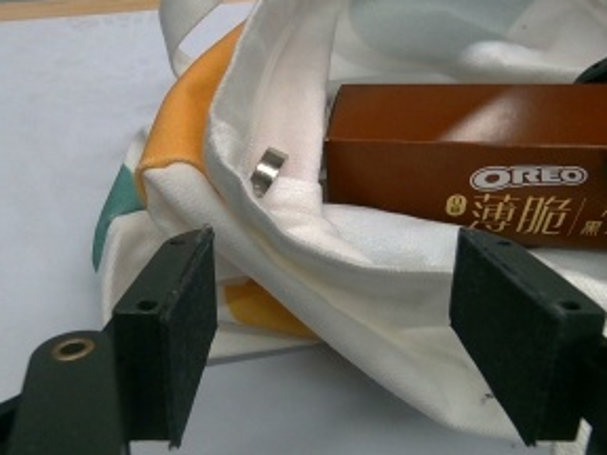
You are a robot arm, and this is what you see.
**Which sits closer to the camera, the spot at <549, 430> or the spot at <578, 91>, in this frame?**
spot at <549, 430>

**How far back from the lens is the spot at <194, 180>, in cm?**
14

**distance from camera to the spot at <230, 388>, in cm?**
17

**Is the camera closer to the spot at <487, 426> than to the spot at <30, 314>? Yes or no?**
yes

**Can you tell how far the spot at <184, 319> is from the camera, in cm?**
8

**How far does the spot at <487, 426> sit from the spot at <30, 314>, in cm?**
17

